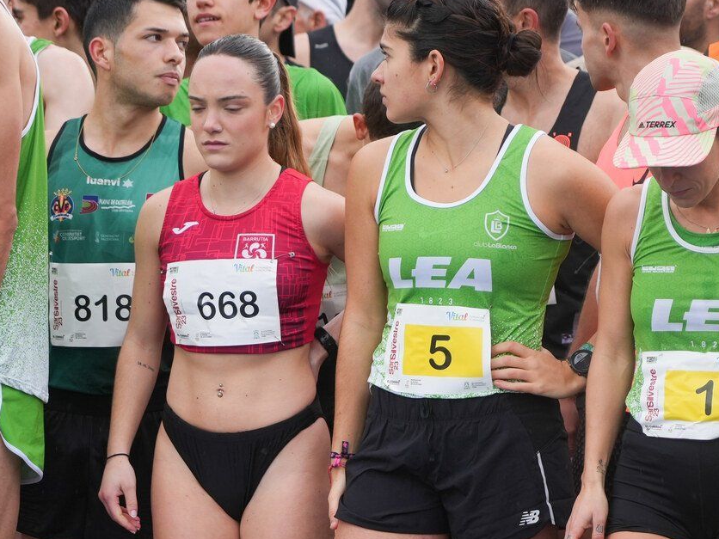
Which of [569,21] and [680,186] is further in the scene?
[569,21]

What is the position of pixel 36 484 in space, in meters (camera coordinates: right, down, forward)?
(-0.90, 0.60, 9.98)

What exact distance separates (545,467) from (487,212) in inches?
25.9

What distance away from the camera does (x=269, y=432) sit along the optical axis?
910cm

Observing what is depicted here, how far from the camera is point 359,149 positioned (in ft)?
35.0

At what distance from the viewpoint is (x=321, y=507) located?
9150mm

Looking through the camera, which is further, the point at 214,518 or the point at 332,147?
the point at 332,147

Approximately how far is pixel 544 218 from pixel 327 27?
22.0 ft

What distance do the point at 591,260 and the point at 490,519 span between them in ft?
5.99

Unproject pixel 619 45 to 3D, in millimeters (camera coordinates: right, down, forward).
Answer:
(734, -634, 10085)

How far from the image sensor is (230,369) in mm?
9204

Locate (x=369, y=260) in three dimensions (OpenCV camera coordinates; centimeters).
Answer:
(3, -2, 913)

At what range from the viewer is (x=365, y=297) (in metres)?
9.21

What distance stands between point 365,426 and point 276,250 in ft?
1.68

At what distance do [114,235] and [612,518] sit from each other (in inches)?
80.2

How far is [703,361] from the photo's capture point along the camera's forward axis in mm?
8527

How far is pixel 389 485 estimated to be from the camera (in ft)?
29.1

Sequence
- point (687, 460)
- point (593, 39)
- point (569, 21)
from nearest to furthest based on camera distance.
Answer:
point (687, 460), point (593, 39), point (569, 21)

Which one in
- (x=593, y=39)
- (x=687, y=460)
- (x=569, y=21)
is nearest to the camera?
(x=687, y=460)

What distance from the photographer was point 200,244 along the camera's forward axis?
9.28 meters

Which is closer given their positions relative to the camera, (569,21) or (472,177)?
(472,177)

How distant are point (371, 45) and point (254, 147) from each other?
5429 mm

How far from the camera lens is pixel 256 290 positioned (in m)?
9.15
